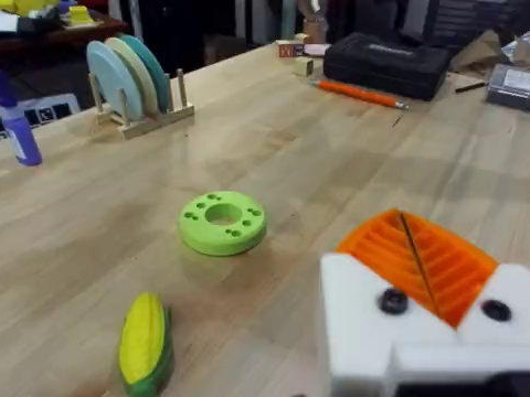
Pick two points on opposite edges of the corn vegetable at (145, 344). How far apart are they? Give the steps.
Physical span ≈ 3.6 cm
Edge pixels: (118, 344), (171, 344)
Span in pixels = 171 - 118 = 53 px
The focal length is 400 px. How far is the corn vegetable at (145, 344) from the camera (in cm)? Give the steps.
Depth = focal length × physical span / span in pixels = 400 × 3.6 / 53 = 27.2 cm
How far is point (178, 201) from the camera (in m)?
0.47
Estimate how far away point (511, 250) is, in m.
0.44
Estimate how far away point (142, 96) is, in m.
0.56
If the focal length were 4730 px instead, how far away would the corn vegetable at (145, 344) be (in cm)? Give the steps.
Depth = focal length × physical span / span in pixels = 4730 × 3.6 / 53 = 321.3 cm
